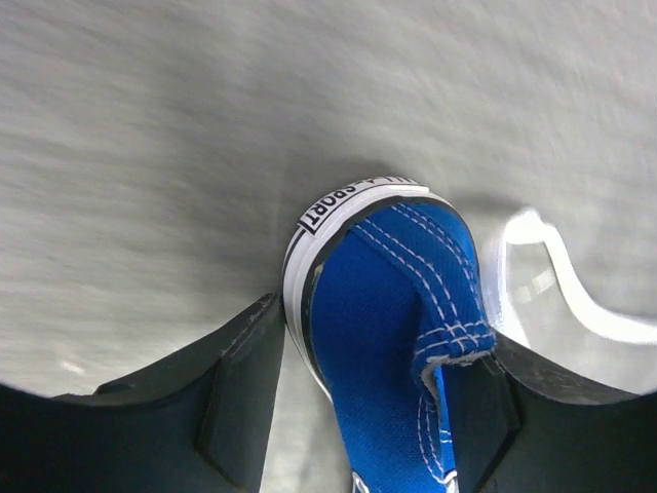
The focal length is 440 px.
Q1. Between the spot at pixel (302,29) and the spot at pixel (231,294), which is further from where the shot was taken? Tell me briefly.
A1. the spot at pixel (231,294)

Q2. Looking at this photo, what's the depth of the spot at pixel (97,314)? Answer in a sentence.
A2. The depth is 13.7 centimetres.

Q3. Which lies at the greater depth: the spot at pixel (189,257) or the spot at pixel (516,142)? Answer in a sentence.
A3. The spot at pixel (516,142) is farther.

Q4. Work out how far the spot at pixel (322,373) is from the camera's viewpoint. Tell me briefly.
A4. Around 12.8 centimetres.

